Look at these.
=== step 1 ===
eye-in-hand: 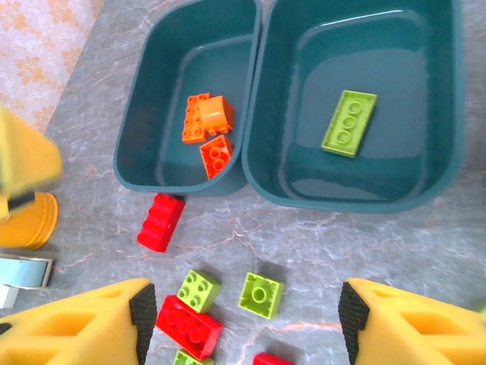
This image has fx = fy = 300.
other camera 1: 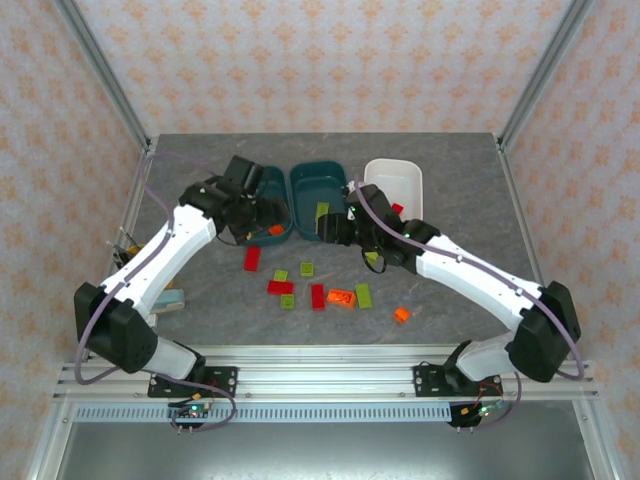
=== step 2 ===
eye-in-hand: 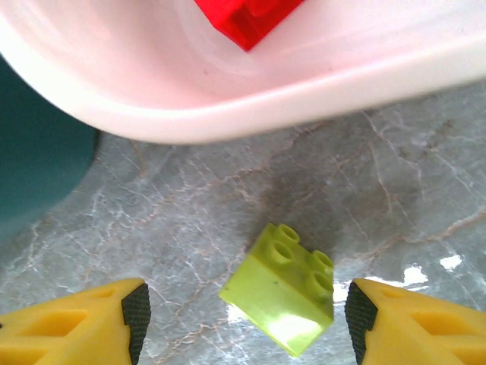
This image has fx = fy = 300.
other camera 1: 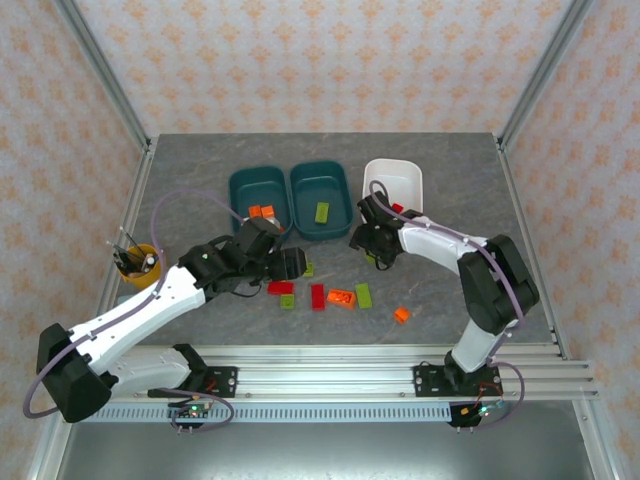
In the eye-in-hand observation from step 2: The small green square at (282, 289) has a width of 3 cm.
